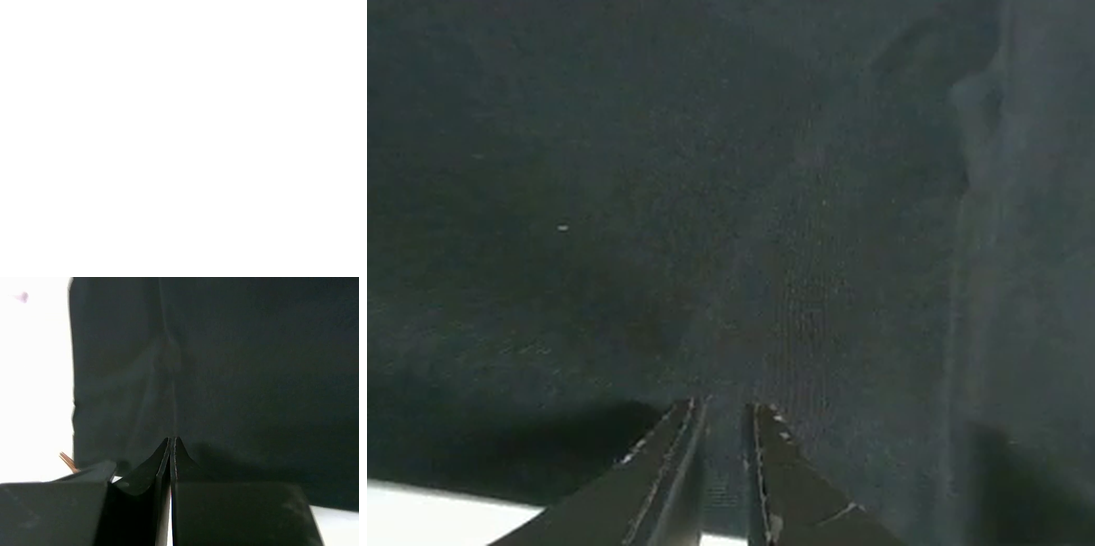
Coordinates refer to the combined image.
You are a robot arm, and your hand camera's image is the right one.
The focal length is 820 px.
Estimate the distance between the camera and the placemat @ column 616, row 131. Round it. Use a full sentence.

The camera sees the placemat @ column 616, row 131 at a depth of 17 cm.

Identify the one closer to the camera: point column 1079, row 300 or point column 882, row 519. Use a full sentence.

For point column 1079, row 300 versus point column 882, row 519, closer to the camera is point column 882, row 519.

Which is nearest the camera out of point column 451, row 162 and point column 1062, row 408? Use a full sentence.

Between point column 451, row 162 and point column 1062, row 408, the lens is nearest to point column 451, row 162.

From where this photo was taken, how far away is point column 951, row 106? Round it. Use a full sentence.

The camera's distance to point column 951, row 106 comes out to 22 cm.

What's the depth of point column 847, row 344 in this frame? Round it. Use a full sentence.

From the viewpoint of this photo, point column 847, row 344 is 20 cm away.

